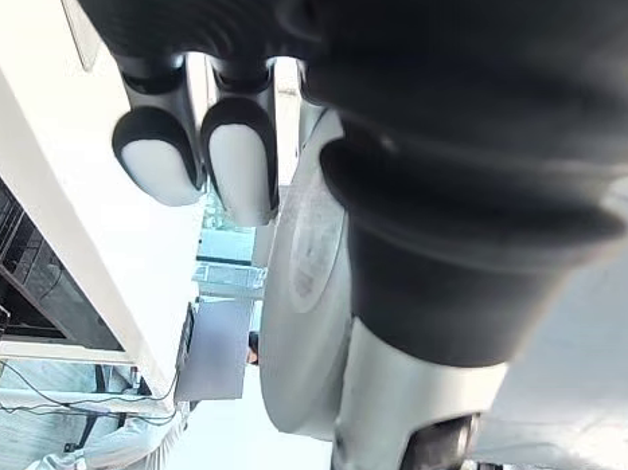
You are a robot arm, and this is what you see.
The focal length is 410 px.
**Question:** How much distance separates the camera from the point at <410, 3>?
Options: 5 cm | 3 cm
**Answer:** 5 cm

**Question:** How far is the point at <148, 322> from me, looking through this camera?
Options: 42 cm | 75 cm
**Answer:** 75 cm

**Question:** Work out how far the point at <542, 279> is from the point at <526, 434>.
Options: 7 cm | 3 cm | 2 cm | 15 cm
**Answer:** 7 cm

